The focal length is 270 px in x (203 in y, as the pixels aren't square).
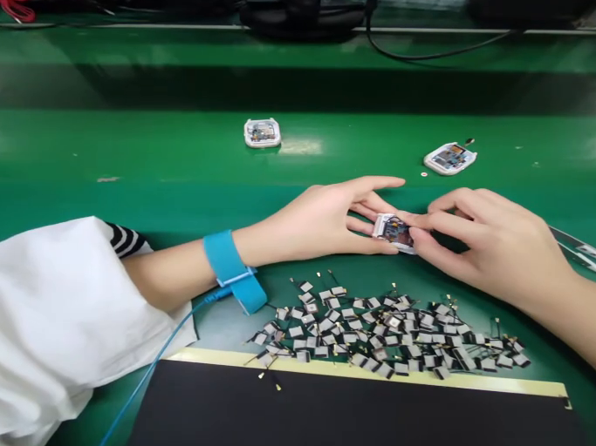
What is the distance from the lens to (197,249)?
173 mm

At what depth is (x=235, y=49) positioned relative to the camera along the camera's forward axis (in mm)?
469

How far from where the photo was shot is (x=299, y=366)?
17.7cm

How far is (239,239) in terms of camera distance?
18.2cm

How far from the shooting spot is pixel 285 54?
0.47m

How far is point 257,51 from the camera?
467 mm

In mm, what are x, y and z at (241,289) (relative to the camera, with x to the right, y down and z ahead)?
(-38, 60, 185)

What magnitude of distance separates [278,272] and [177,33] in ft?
1.80

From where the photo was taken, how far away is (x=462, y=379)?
0.577 feet

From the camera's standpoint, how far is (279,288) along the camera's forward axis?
20.9 centimetres

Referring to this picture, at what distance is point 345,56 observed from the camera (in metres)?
0.47

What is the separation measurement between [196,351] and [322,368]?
8.5 cm

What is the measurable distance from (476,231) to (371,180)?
0.266ft

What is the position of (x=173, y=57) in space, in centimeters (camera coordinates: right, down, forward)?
(-23.5, -41.5, 50.3)

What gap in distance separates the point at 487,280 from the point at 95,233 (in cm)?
23.8

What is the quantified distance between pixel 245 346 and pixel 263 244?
9.3 cm

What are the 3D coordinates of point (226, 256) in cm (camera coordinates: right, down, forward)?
(-4.6, 2.9, 17.3)
